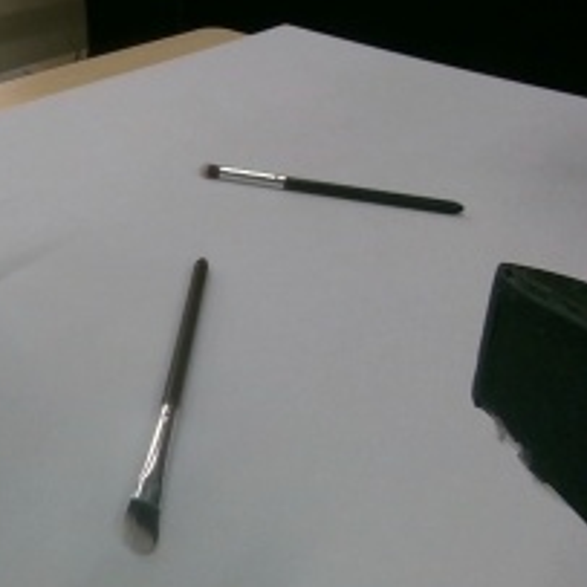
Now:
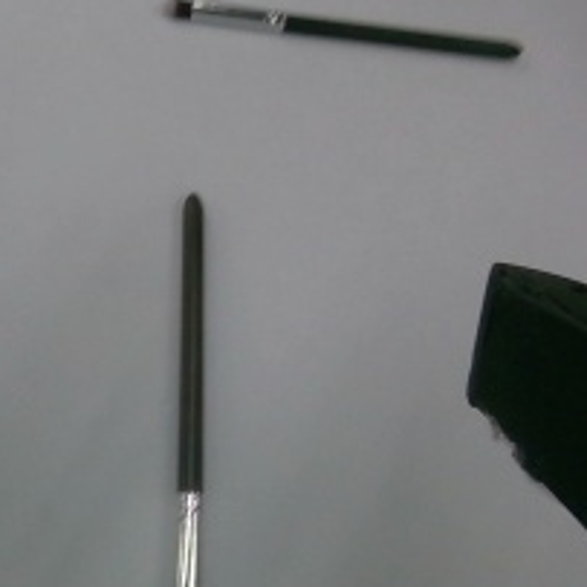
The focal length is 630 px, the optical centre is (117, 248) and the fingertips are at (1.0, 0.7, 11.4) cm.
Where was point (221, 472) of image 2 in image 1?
[197, 412]
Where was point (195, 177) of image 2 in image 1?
[206, 253]
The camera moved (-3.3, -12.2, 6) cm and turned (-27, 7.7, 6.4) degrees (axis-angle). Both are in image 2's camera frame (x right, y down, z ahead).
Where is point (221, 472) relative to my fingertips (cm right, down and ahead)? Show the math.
In image 1: (197, 412)
Lens distortion: small
Corrected for the turn = (197, 412) rotated by (27, -7.7, -6.4) degrees = (111, 104)
Shift in y = 104 - 472 = -368 px
Pixels from centre = 104 - 248 = -144 px
Depth = (focal length * move down - pixels from centre * move ahead) / shift = (630 * (-12.2) - (-144) * 6) / (-368) = (-7686 - (-864)) / (-368) = -6822 / (-368) = 18.5 cm
Right of the camera = (x - centre x) * depth / focal length = (221 - 117) * 18.5 / 630 = 3.1 cm
Down from the camera = (y - centre y) * depth / focal length = (472 - 248) * 18.5 / 630 = 6.6 cm
From the fingertips = (right, down, depth) - fingertips = (3.1, 6.6, 18.5) - (1.0, 0.7, 11.4) = (2.1, 5.9, 7.1) cm
Is that point where the fingertips would close? no
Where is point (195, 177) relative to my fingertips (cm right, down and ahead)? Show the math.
In image 1: (206, 253)
Lens distortion: small
Corrected for the turn = (206, 253) rotated by (27, -7.7, -6.4) degrees = (107, -72)
Shift in y = -72 - 177 = -249 px
Pixels from centre = -72 - 248 = -320 px
Depth = (focal length * move down - pixels from centre * move ahead) / shift = (630 * (-12.2) - (-320) * 6) / (-249) = (-7686 - (-1920)) / (-249) = -5766 / (-249) = 23.2 cm
Right of the camera = (x - centre x) * depth / focal length = (195 - 117) * 23.2 / 630 = 2.9 cm
Down from the camera = (y - centre y) * depth / focal length = (177 - 248) * 23.2 / 630 = -2.6 cm
From the fingertips = (right, down, depth) - fingertips = (2.9, -2.6, 23.2) - (1.0, 0.7, 11.4) = (1.9, -3.3, 11.8) cm
Is that point where the fingertips would close? no
